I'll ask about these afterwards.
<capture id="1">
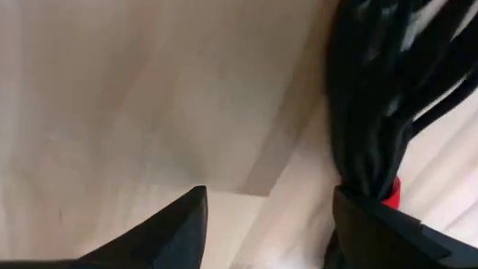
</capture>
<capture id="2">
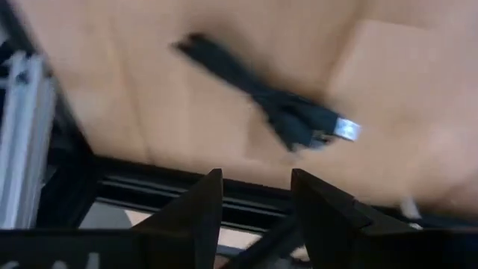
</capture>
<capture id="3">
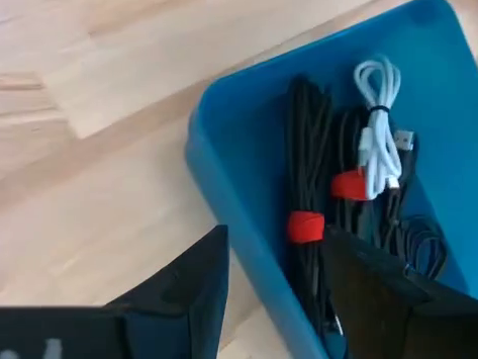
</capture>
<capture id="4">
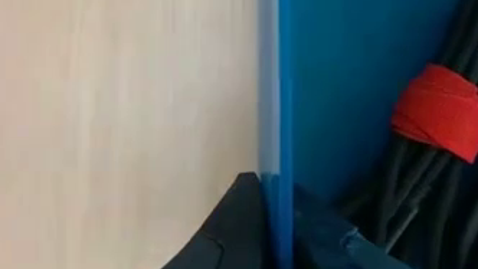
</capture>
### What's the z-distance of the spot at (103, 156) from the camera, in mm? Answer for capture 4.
152 millimetres

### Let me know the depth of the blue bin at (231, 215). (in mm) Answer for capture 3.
170 millimetres

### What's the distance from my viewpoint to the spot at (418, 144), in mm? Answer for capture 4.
122 millimetres

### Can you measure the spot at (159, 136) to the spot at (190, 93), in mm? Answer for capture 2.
64 millimetres

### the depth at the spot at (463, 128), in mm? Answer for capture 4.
116 millimetres

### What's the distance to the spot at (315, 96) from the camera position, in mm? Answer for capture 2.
163 millimetres

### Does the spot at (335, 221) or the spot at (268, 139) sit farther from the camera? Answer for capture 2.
the spot at (268, 139)

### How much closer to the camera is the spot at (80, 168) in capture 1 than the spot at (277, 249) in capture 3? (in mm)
100 millimetres

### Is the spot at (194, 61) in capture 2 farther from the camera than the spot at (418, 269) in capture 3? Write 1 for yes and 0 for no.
0

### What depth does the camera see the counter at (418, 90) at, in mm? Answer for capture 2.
148 millimetres

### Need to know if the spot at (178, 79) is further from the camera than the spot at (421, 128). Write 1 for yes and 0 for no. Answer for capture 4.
1

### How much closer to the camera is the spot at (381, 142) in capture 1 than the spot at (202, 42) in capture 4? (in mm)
38 millimetres

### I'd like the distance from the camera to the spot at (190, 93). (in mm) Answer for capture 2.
177 millimetres

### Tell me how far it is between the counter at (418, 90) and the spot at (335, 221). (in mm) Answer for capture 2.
125 millimetres

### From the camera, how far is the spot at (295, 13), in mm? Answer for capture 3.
238 millimetres

